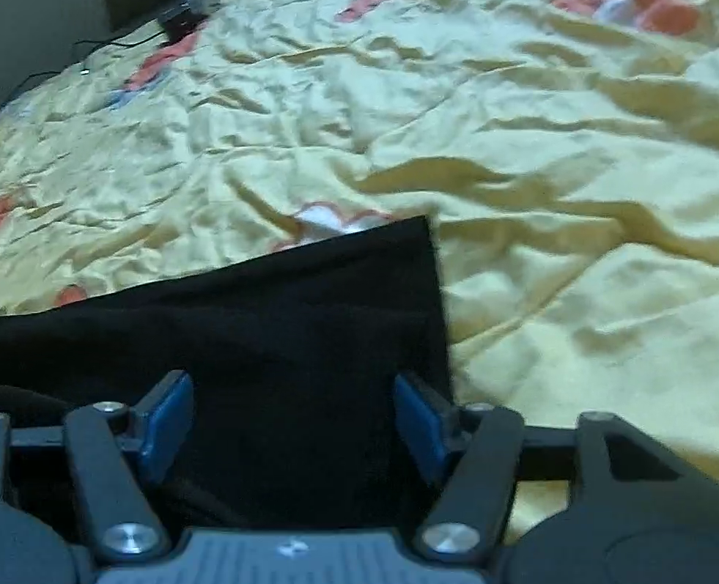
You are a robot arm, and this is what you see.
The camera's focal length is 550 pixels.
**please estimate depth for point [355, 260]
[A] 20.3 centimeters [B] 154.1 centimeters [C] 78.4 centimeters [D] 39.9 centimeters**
A

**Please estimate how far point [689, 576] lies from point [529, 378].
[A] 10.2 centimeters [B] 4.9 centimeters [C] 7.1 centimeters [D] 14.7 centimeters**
A

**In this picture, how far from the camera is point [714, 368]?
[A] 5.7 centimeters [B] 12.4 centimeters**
B

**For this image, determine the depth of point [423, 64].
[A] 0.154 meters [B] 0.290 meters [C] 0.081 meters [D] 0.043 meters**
B

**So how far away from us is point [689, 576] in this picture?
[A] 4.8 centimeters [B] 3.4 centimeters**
A

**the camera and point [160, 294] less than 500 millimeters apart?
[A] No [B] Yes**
B

